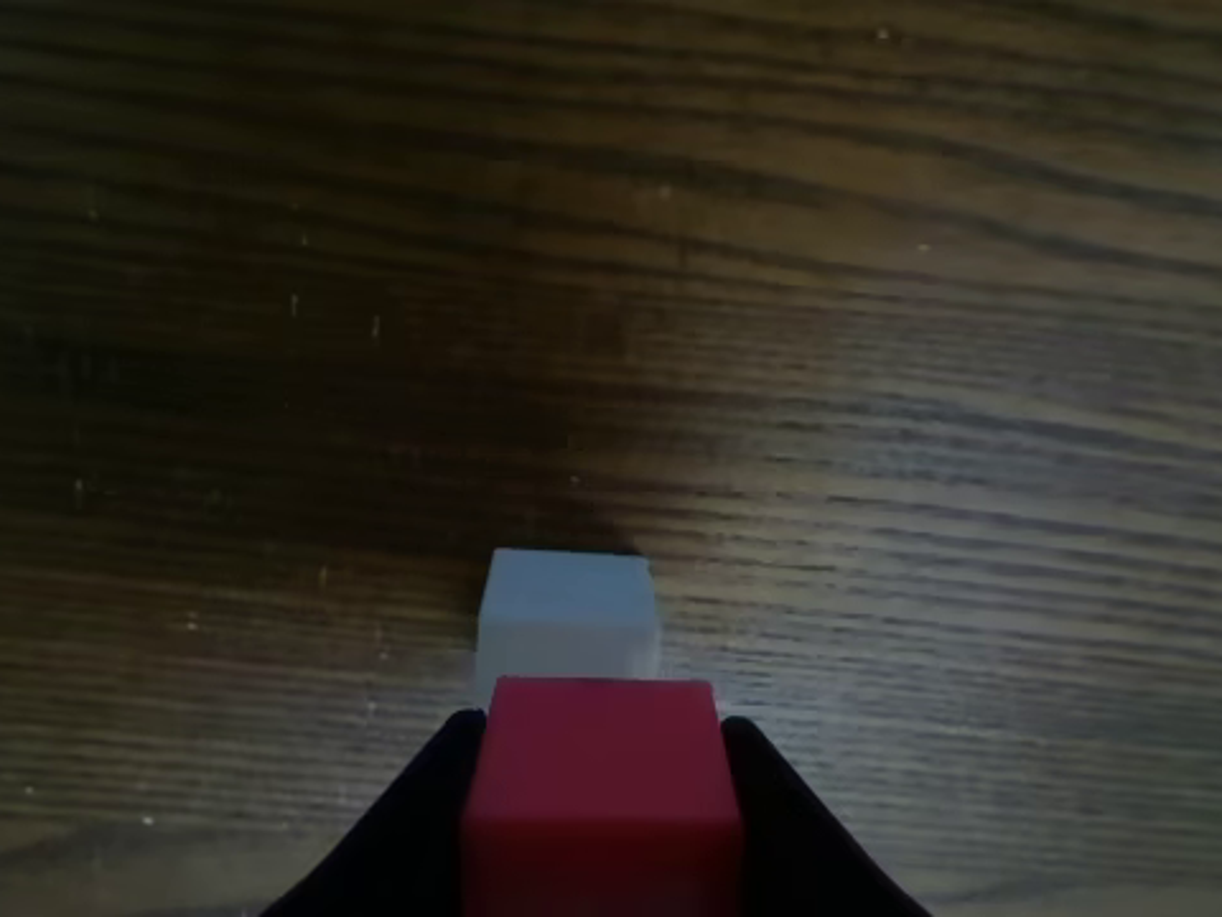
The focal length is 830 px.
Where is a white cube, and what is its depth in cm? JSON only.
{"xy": [566, 612], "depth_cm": 12.1}
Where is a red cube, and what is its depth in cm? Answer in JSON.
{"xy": [599, 816], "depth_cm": 7.6}
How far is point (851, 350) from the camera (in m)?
0.13
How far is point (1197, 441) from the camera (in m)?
0.14
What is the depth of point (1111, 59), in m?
0.12
